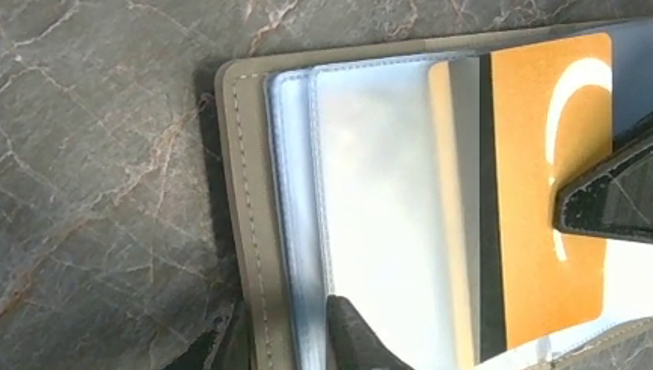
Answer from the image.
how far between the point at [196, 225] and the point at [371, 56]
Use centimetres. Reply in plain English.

The distance from the point at [196, 225] to the point at [371, 56] is 6 centimetres.

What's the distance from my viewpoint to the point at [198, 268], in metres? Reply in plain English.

The point at [198, 268] is at a depth of 0.14 metres.

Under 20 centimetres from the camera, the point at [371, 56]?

yes

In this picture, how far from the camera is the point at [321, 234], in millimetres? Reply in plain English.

From the lens, the point at [321, 234] is about 156 millimetres away.

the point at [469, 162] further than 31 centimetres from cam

no

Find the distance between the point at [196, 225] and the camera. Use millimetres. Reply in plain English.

Along the camera's viewing axis, the point at [196, 225] is 143 millimetres out.

